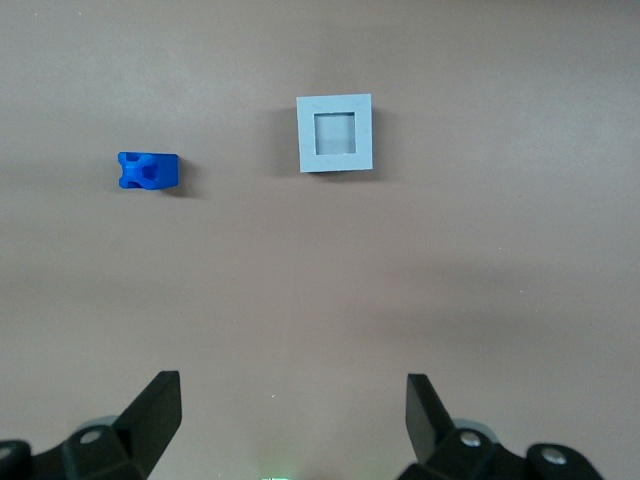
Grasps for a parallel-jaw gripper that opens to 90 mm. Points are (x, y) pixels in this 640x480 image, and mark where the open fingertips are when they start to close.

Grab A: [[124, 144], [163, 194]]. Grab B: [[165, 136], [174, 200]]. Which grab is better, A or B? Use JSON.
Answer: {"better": "A", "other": "misses"}

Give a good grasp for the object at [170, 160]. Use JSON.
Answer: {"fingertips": [[140, 144], [145, 196]]}

